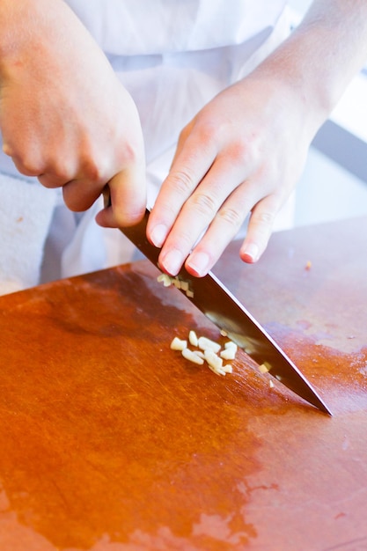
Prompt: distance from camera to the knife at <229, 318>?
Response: 78.2cm

